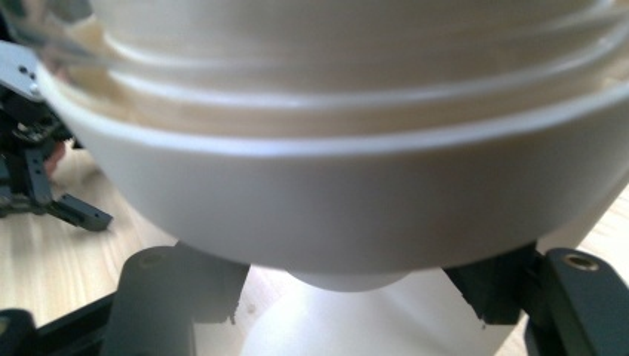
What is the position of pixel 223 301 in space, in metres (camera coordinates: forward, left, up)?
(0.076, 0.021, -0.029)

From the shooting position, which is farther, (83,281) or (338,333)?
(83,281)

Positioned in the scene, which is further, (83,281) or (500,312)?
(83,281)

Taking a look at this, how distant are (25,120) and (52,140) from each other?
3.1cm

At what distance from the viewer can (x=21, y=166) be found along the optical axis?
0.241 metres

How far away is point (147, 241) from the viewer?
265 millimetres

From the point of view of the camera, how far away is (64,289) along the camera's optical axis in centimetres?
23.3

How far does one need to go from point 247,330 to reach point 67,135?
0.240m

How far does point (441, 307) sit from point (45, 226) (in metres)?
0.326

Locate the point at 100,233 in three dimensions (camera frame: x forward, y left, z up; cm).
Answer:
(27.3, 18.3, -4.8)

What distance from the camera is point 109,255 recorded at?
255 mm

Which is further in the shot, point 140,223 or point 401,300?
point 140,223

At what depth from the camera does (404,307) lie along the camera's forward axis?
19.4cm

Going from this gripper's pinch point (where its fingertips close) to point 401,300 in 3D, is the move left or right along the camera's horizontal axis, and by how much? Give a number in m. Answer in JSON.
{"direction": "right", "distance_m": 0.044}

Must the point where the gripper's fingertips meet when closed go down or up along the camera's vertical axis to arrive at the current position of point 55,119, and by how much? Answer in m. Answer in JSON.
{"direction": "up", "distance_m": 0.056}

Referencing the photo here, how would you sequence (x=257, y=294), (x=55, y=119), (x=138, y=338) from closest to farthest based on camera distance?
(x=138, y=338), (x=257, y=294), (x=55, y=119)

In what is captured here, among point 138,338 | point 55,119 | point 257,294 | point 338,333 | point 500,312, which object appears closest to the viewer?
point 138,338

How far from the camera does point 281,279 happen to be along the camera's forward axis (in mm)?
227

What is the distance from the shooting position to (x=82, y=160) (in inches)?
14.04

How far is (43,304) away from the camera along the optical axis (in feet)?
0.736

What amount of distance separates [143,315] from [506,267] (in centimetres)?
7.2

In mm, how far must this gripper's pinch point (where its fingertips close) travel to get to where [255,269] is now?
147

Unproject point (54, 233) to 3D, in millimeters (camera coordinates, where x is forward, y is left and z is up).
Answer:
(275, 223, -48)

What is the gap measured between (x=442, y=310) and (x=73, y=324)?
0.172 meters

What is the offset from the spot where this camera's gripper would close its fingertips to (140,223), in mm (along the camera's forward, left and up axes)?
(170, 162, -34)

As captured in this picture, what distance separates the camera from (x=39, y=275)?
0.243 meters

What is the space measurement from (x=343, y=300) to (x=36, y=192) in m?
0.236
